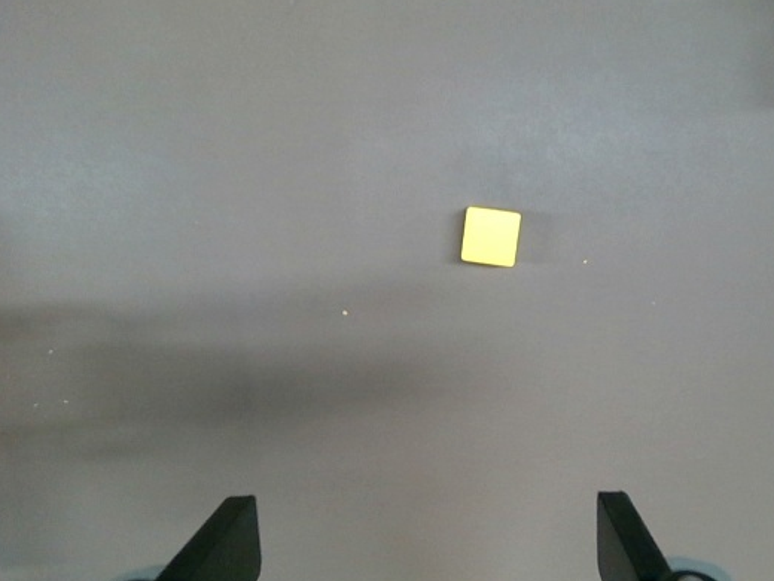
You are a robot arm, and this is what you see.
For the TCP to aim directly at the yellow block at pixel 490,231, the required in-plane correction is 1.4 inches to the right and 2.9 inches up.
The approach-axis offset between the TCP and the yellow block at pixel 490,231 is 15.3 inches.
